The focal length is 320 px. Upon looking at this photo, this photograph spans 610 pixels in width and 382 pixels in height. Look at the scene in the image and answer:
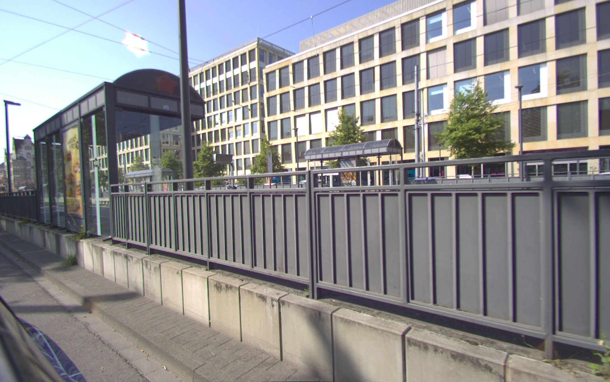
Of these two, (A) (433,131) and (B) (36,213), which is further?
(A) (433,131)

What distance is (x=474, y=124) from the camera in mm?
23743

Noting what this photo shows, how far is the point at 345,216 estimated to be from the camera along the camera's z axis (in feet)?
44.8

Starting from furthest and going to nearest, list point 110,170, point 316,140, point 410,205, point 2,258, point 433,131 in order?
point 316,140 > point 433,131 > point 2,258 > point 110,170 > point 410,205

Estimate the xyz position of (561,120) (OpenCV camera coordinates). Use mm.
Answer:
(22381, -5752, 27105)

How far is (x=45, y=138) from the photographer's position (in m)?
7.81

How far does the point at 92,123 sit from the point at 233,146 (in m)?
68.4

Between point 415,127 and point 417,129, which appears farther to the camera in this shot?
point 415,127

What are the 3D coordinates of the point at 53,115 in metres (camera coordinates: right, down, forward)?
(-5.45, -1.60, 7.01)

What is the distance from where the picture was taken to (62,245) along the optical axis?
6.55 metres

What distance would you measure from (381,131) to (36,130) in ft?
112

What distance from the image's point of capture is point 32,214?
9080mm

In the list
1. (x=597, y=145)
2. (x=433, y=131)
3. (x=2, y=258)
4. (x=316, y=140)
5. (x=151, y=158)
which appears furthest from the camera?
(x=316, y=140)

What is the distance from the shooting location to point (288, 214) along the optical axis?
622 inches

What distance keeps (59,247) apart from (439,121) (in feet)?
111

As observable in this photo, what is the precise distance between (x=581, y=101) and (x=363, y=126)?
66.2 ft

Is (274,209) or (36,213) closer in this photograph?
(36,213)

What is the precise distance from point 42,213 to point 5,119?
26.3 feet

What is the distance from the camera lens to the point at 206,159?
4843 cm

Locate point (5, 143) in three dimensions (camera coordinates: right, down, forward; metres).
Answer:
(-12.09, -1.86, 13.00)

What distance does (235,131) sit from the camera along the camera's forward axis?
72655mm

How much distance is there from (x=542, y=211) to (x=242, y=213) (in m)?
17.6

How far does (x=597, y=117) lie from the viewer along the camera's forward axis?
25441mm
